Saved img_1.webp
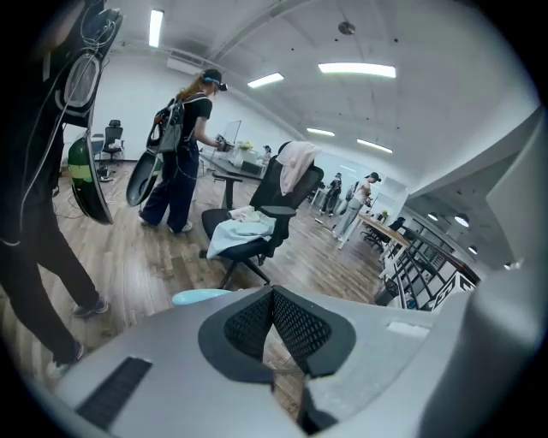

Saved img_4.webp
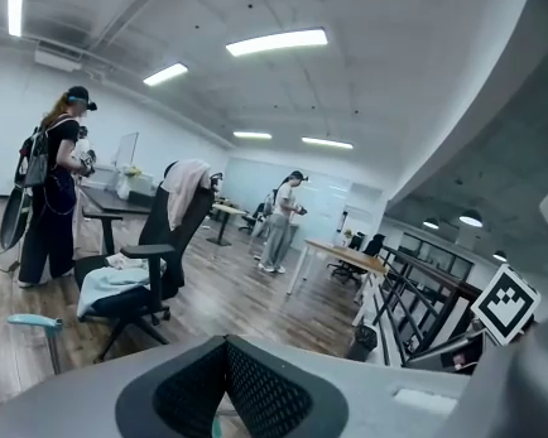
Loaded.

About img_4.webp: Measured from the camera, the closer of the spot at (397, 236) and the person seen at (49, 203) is the person seen at (49, 203).
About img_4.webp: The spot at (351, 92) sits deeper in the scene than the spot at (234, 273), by 1.27 m.
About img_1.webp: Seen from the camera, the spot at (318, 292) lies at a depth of 1.19 m.
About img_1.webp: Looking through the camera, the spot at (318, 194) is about 5.36 m away.
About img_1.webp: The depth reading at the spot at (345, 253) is 2.23 m.
